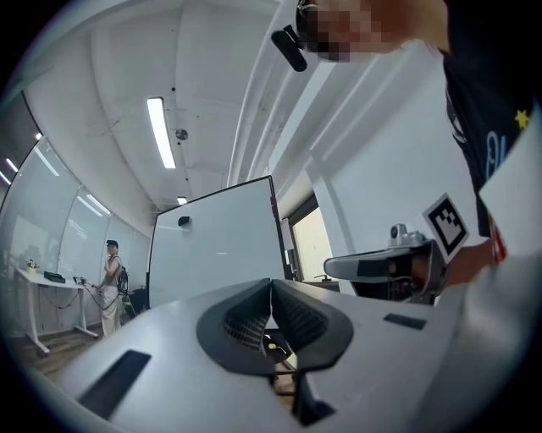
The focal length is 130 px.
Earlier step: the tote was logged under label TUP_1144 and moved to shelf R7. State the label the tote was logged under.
The tote was logged under label TUP_1144.
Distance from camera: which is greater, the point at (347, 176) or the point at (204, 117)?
the point at (204, 117)
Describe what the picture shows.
A fisheye view from a gripper with dark jaws shows a person leaning in at the right with another gripper-like device bearing a black-and-white square marker, while someone else stands near a desk on the left by a large whiteboard.
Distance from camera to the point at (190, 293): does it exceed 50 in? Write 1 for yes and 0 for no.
0
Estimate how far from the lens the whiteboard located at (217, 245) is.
about 29.9 in
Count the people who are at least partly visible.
Two people.
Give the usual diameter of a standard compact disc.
A standard compact disc is 12 centimetres in diameter.
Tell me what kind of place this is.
It is an indoor room with white walls and ceiling lights, like an office or lab.
